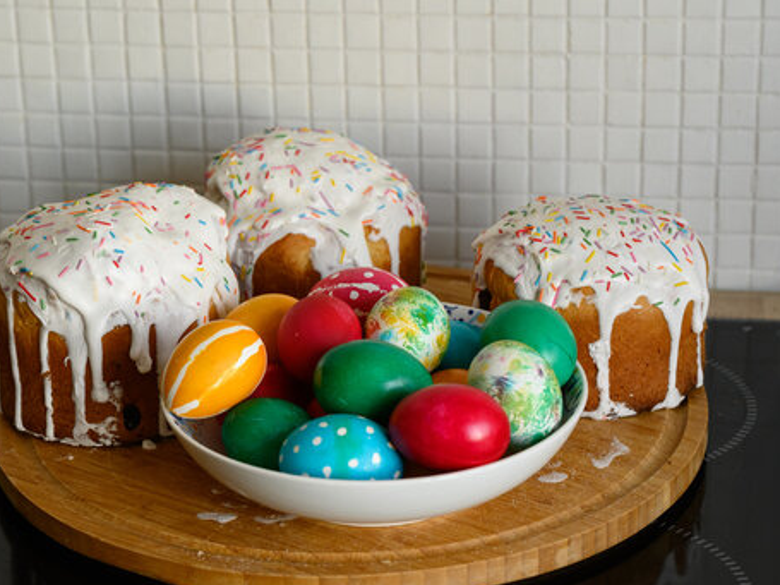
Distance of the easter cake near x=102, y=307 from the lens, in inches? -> About 38.3 in
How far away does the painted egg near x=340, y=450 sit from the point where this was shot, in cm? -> About 87.2 cm
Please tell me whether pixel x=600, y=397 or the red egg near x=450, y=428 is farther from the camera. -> Pixel x=600, y=397
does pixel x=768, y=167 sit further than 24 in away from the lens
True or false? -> True
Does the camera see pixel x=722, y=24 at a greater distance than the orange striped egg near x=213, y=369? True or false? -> True
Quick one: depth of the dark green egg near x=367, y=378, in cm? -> About 89.7 cm
